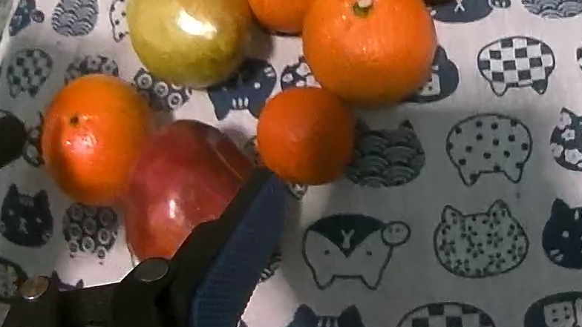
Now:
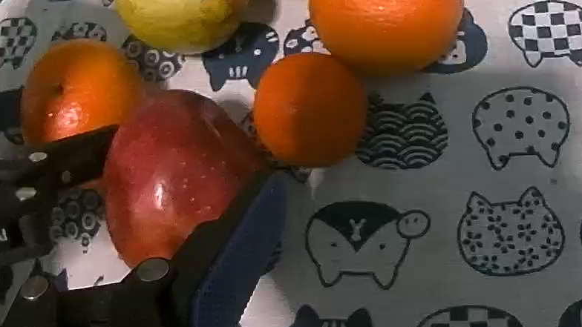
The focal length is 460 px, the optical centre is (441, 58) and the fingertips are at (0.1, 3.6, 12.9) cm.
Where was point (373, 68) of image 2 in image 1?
[359, 100]
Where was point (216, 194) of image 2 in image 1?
[220, 205]
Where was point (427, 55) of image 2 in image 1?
[406, 88]
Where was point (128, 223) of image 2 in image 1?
[146, 234]
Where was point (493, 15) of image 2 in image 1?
[464, 51]
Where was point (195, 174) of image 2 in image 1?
[202, 189]
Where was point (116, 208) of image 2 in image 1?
[135, 222]
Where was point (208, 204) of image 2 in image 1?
[213, 213]
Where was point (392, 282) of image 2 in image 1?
[378, 283]
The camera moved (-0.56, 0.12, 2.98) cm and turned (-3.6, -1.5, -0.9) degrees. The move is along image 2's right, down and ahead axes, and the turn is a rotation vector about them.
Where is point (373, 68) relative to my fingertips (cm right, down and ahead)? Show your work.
In image 1: (359, 100)
Lens distortion: small
Corrected for the turn = (359, 100) rotated by (3.6, 1.5, 0.9) degrees = (371, 70)
Shift in x = 371 - 373 = -2 px, too small to triangulate
Depth by eye ≈ 17.6 cm
Right of the camera = (x - centre x) * depth / focal length = (373 - 441) * 17.6 / 460 = -2.6 cm
Down from the camera = (y - centre y) * depth / focal length = (68 - 58) * 17.6 / 460 = 0.4 cm
Offset = (right, down, depth) - fingertips = (-2.6, 0.4, 17.6) - (0.1, 3.6, 12.9) = (-2.7, -3.2, 4.7) cm
Would closing now pinch that exact spot? no
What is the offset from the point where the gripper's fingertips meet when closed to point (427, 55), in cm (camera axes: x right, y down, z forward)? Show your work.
In image 1: (406, 88)
Lens distortion: small
Corrected for the turn = (406, 88) rotated by (3.6, 1.5, 0.9) degrees = (418, 59)
Shift in x = 418 - 427 = -9 px, too small to triangulate
Depth by eye ≈ 17.6 cm
Right of the camera = (x - centre x) * depth / focal length = (427 - 441) * 17.6 / 460 = -0.5 cm
Down from the camera = (y - centre y) * depth / focal length = (55 - 58) * 17.6 / 460 = -0.1 cm
Offset = (right, down, depth) - fingertips = (-0.5, -0.1, 17.6) - (0.1, 3.6, 12.9) = (-0.6, -3.7, 4.7) cm
Would closing now pinch that exact spot? no
